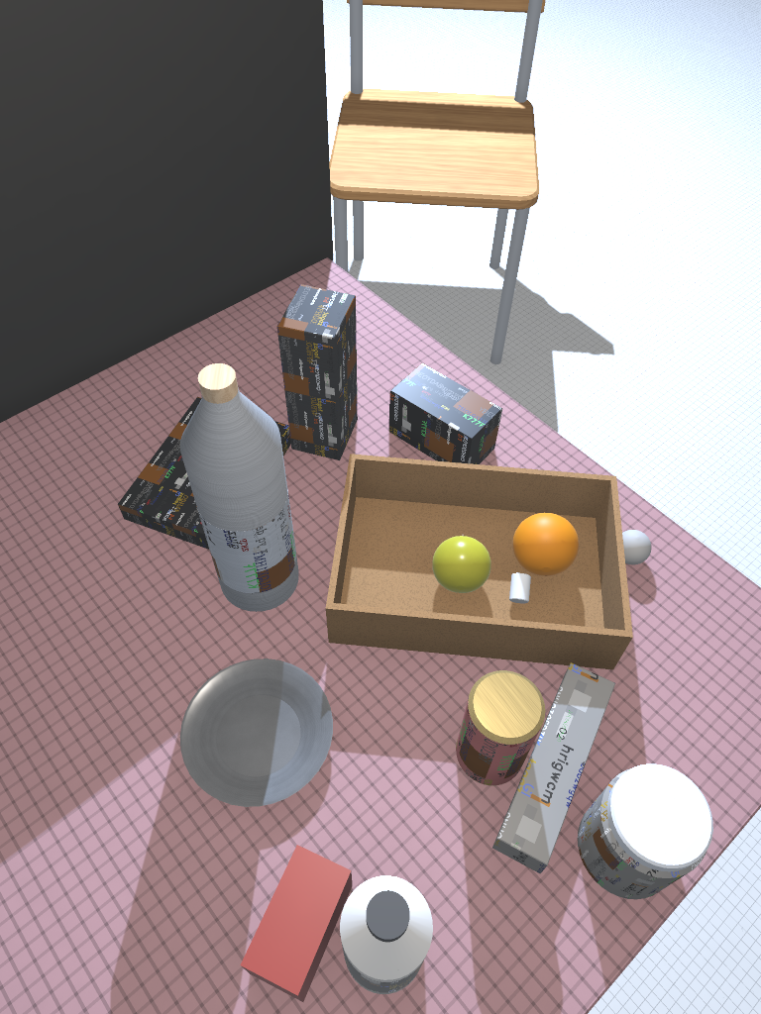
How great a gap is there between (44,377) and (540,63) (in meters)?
2.601

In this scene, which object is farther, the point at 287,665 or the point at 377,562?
the point at 377,562

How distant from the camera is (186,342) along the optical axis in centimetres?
110.5

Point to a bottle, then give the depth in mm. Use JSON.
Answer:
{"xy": [385, 934], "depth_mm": 527}

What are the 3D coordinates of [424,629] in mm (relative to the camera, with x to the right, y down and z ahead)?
(44, 123, 788)

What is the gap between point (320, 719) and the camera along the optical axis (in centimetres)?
76.7

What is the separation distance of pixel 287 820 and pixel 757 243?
2205 millimetres

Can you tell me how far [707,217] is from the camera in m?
2.337

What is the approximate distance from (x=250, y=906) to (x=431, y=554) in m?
0.403

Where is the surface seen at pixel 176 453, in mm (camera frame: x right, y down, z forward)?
(-245, -65, 944)

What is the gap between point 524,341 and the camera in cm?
200.6

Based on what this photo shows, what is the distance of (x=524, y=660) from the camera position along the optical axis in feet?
2.699

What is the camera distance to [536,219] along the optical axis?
2320 millimetres

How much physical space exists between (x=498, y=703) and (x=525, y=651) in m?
0.146

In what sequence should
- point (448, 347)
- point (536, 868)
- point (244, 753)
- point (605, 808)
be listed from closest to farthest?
1. point (605, 808)
2. point (536, 868)
3. point (244, 753)
4. point (448, 347)

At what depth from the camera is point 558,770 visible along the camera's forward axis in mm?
720

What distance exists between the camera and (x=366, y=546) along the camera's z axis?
0.903 meters
